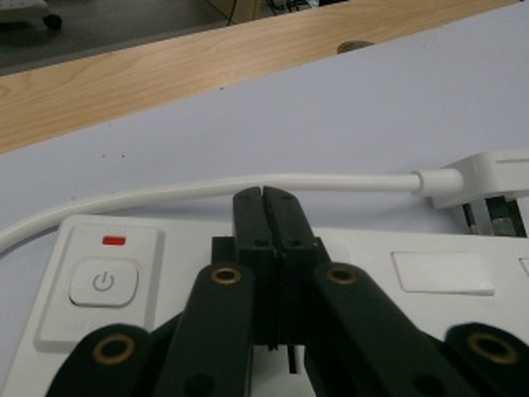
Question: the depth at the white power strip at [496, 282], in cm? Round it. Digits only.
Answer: 11

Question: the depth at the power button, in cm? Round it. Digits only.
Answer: 10

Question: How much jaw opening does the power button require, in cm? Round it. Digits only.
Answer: 2

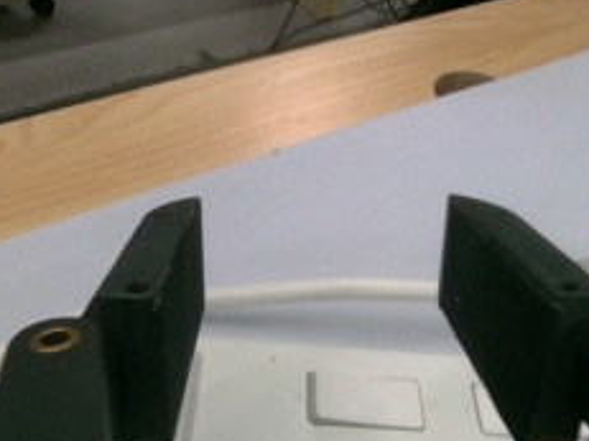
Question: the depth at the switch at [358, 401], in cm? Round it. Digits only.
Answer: 14

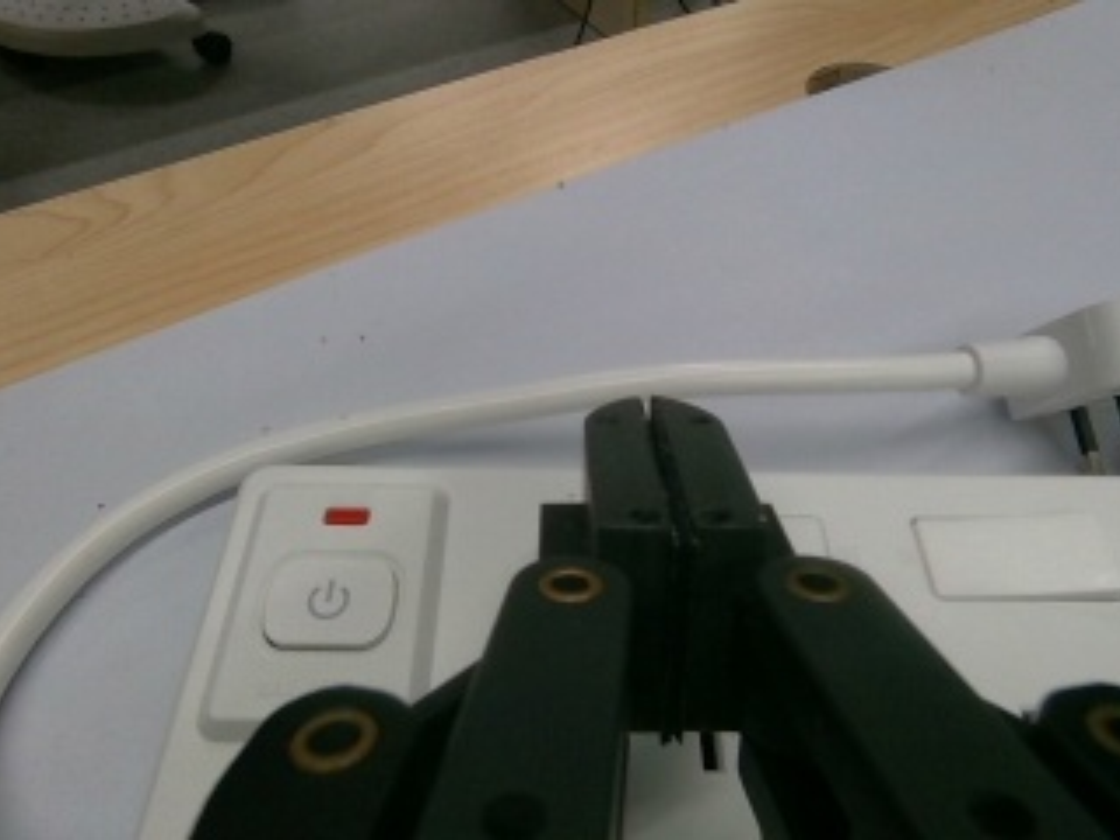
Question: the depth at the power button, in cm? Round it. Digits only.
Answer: 11

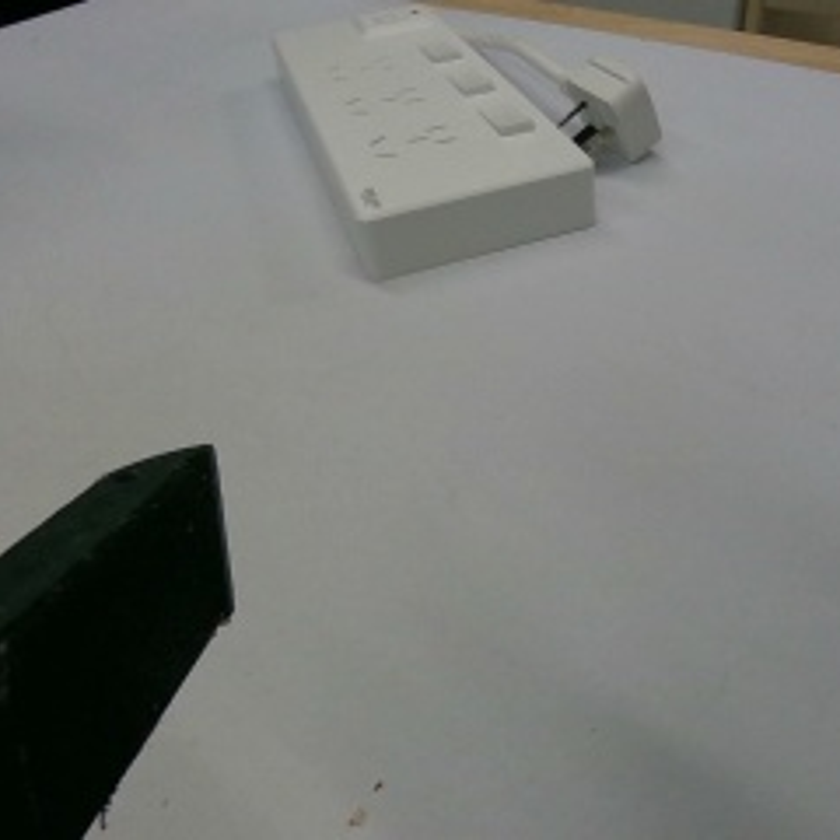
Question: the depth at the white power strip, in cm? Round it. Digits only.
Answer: 26

